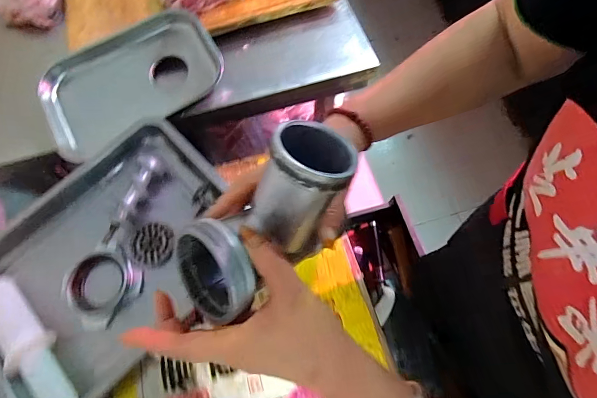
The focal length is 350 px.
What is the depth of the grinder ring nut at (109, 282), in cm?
52.5
